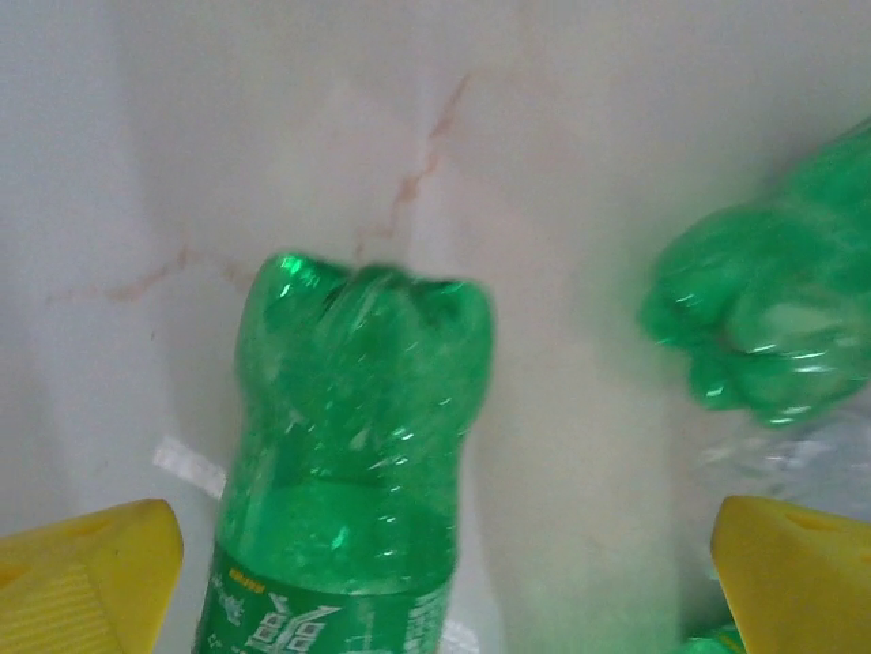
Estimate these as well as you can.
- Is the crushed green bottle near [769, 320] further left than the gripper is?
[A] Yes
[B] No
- B
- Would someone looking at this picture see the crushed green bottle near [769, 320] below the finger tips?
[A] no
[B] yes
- A
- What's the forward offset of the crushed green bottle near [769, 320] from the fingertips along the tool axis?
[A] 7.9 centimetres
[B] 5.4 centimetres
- B
